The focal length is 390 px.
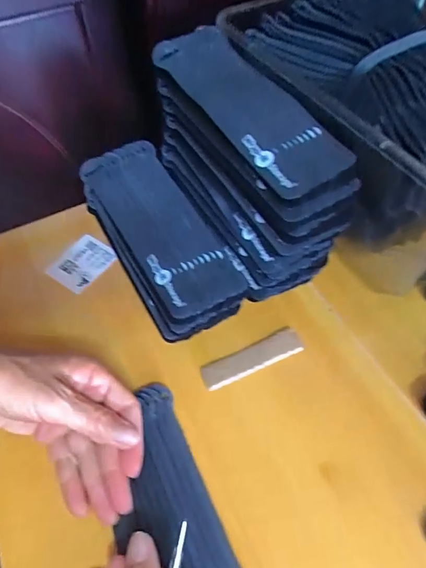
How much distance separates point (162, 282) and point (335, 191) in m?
0.15

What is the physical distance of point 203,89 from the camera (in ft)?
1.07

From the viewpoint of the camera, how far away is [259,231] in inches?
12.49

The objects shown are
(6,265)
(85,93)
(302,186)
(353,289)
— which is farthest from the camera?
(85,93)

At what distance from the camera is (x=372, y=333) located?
1.210 ft

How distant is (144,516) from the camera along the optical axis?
25.4 centimetres

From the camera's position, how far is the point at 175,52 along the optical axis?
0.35 meters

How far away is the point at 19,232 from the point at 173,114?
32.8 centimetres

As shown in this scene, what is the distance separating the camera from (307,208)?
0.27 metres

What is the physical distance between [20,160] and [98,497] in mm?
403

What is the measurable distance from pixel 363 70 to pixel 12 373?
0.33 metres

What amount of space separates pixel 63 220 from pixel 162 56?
29.6cm

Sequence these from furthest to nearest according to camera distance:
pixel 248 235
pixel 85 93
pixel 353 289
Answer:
pixel 85 93 → pixel 353 289 → pixel 248 235

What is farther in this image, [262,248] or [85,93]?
[85,93]

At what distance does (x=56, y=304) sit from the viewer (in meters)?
0.62

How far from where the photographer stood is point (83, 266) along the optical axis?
0.39m

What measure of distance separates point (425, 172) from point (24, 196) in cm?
45.6

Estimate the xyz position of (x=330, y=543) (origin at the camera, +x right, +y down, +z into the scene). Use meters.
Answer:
(0.076, 0.169, 0.251)

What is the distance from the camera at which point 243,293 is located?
1.007ft

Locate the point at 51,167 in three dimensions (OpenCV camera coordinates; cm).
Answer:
(-20.3, -14.7, 48.6)

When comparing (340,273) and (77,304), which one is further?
(77,304)

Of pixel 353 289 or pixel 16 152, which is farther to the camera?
pixel 16 152

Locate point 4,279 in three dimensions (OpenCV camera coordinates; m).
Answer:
(-0.310, -0.007, 0.576)
